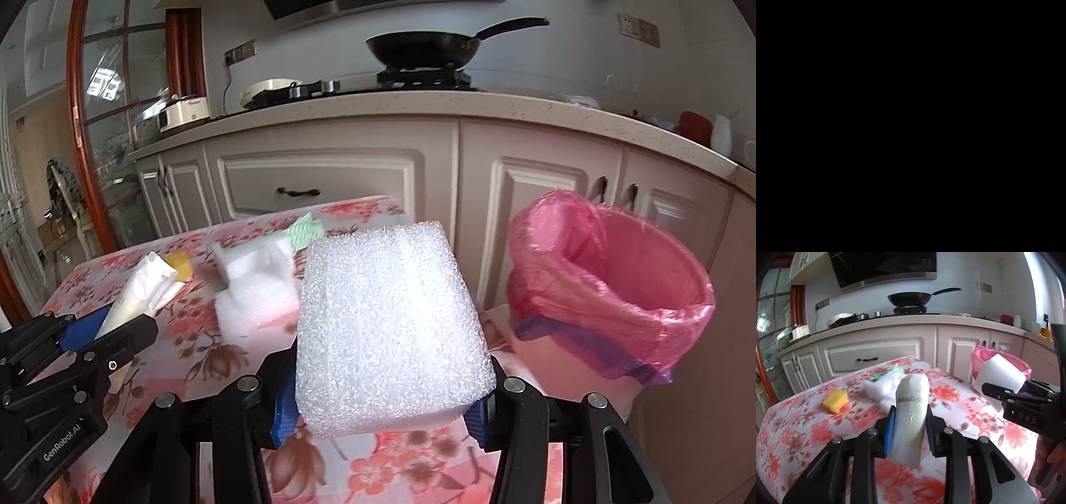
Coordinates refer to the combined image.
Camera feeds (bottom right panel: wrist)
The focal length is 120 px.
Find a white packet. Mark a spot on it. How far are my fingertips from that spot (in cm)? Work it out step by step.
Where the fingertips would meet: pixel (910, 410), depth ~ 13.1 cm
White packet: pixel (911, 417), depth ~ 9.7 cm
Ahead = object depth - fingertip depth = 9.7 - 13.1 = -3.4 cm
Right of the fingertips ~ 0.1 cm
Down from the fingertips ~ -0.3 cm
Distance = sqrt(ahead**2 + right**2 + down**2) = sqrt((-3.4)**2 + 0.1**2 + (-0.3)**2) = 3.4 cm
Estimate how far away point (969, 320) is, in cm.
44.4
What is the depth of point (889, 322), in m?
0.48
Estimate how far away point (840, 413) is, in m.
0.25
